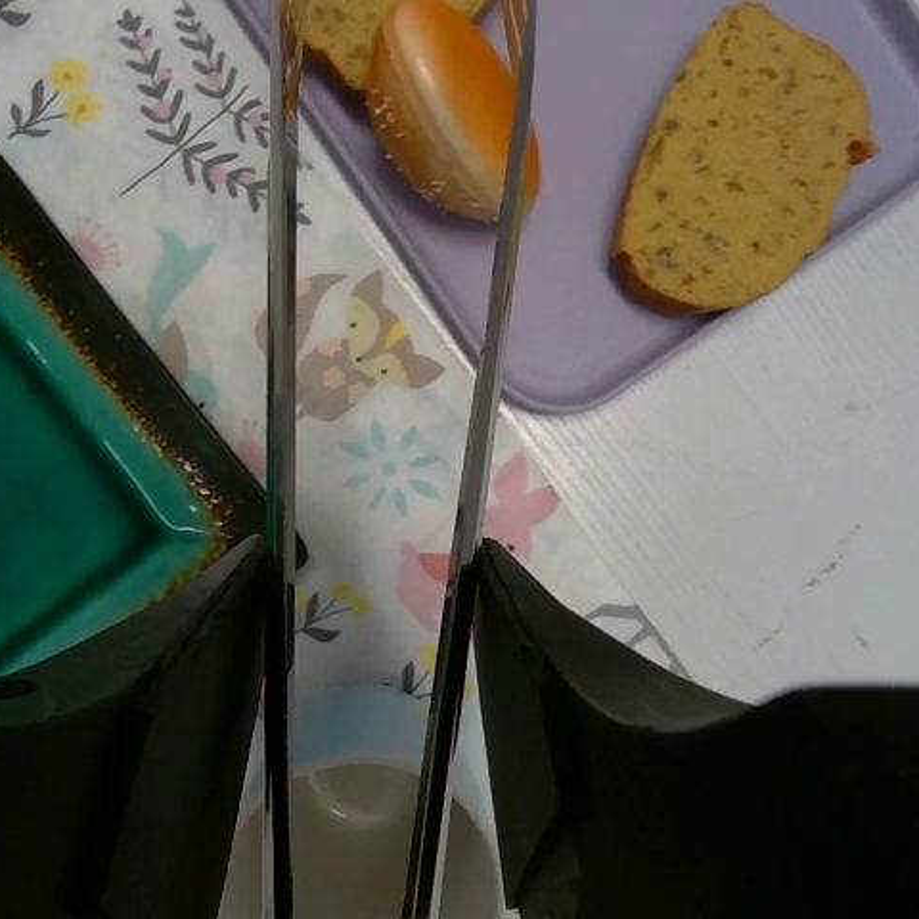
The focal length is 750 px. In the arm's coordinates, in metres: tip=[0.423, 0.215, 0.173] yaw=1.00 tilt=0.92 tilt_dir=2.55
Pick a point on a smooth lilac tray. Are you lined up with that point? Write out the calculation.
Smooth lilac tray: at (609, 56)
Spot straight below the gripper: (377, 522)
Offset right in the image ≈ 0.091 m
Offset up in the image ≈ 0.189 m
Image right, in the arm's axes = (cos(yaw), sin(yaw)) = (cos(1.00), sin(1.00)) = (0.540, 0.841)
Image up, in the arm's axes = (-sin(yaw), cos(yaw)) = (-0.841, 0.540)
Move = offset right * image right + offset up * image up = 0.091 * (0.540, 0.841) + 0.189 * (-0.841, 0.540) = (-0.110, 0.179) m
New position = tip + move = (0.423, 0.215) + (-0.110, 0.179) = (0.313, 0.394) m
Length of the move = sqrt((-0.110)^2 + 0.179^2) = 0.210 m
Lined up (within 0.02 m)? 0.210 >= 0.02, so no
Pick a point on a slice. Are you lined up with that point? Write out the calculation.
Slice: at (759, 134)
Spot straight below the gripper: (377, 522)
Offset right in the image ≈ 0.141 m
Offset up in the image ≈ 0.147 m
Image right, in the arm's axes = (cos(yaw), sin(yaw)) = (cos(1.00), sin(1.00)) = (0.540, 0.841)
Image up, in the arm's axes = (-sin(yaw), cos(yaw)) = (-0.841, 0.540)
Move = offset right * image right + offset up * image up = 0.141 * (0.540, 0.841) + 0.147 * (-0.841, 0.540) = (-0.047, 0.198) m
New position = tip + move = (0.423, 0.215) + (-0.047, 0.198) = (0.376, 0.413) m
Length of the move = sqrt((-0.047)^2 + 0.198^2) = 0.204 m
Lined up (within 0.02 m)? 0.204 >= 0.02, so no
